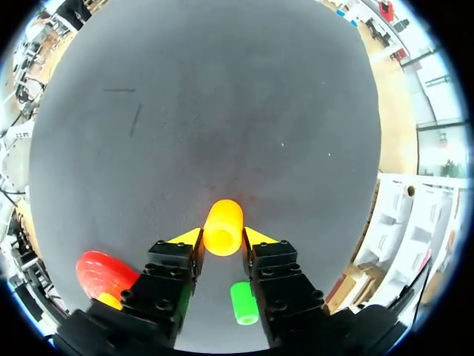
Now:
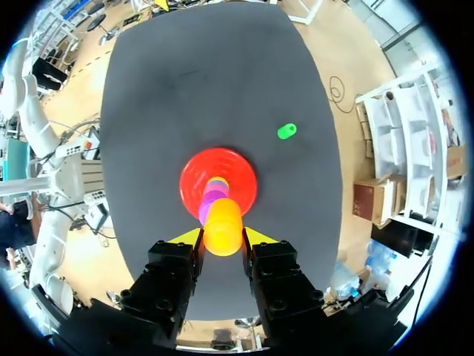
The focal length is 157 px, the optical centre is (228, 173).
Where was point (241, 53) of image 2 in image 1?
[246, 70]
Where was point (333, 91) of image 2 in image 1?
hidden
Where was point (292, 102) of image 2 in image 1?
[296, 242]
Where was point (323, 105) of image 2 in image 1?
[346, 250]
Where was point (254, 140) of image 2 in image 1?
hidden
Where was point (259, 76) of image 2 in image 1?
[259, 152]
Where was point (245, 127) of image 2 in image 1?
hidden
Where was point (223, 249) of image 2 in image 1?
moved
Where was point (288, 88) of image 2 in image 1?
[309, 208]
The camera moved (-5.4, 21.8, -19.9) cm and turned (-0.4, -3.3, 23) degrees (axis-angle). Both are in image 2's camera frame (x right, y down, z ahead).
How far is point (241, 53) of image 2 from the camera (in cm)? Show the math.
In image 1: (246, 70)
Lens distortion: too large to triangulate
Depth ≈ 33.6 cm
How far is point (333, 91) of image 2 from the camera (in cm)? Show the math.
In image 1: hidden, so can't triangulate
Depth ≈ 106.5 cm
